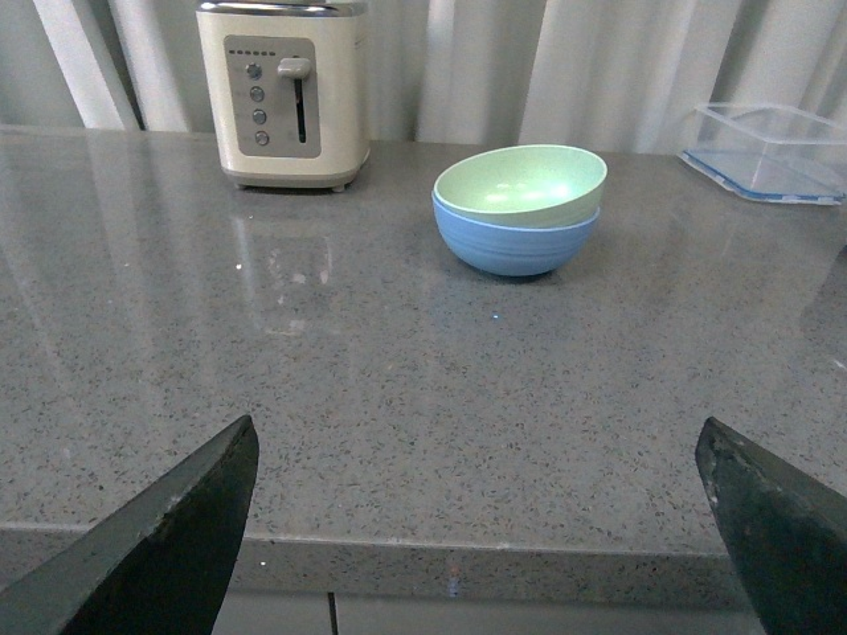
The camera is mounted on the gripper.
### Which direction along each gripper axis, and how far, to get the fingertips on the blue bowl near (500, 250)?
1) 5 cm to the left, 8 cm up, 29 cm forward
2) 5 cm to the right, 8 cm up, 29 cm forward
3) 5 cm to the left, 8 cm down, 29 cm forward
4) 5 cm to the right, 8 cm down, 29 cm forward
4

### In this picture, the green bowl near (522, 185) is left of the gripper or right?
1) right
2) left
1

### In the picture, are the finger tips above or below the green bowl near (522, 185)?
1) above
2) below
2

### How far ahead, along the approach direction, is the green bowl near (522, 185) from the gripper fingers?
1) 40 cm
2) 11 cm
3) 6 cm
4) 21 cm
1

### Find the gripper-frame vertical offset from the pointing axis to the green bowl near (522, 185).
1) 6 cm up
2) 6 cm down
2

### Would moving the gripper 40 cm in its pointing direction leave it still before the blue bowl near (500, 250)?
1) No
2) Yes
1

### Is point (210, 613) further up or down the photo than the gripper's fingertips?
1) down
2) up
1

